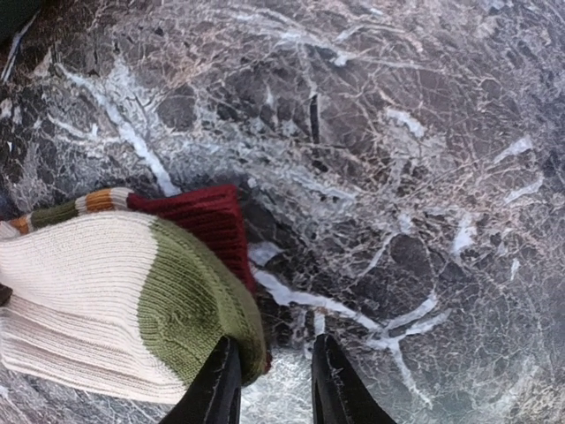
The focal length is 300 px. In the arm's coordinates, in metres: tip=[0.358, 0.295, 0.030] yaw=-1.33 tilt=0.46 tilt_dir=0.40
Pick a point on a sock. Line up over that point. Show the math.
Sock: at (120, 308)
Going straight down, the gripper lands at: (278, 349)
Gap right in the image ≈ -0.057 m
Gap up in the image ≈ 0.017 m
Image right, in the arm's axes = (cos(yaw), sin(yaw)) = (cos(-1.33), sin(-1.33)) = (0.238, -0.971)
Image up, in the arm's axes = (-sin(yaw), cos(yaw)) = (0.971, 0.238)
Move = gap right · image right + gap up · image up = -0.057 · (0.238, -0.971) + 0.017 · (0.971, 0.238) = (0.003, 0.059) m
New position = tip + move = (0.358, 0.295) + (0.003, 0.059) = (0.361, 0.354) m
Distance to move = √(0.003² + 0.059²) = 0.059 m
Lined up before moving (within 0.02 m)? 0.059 ≥ 0.02, so no
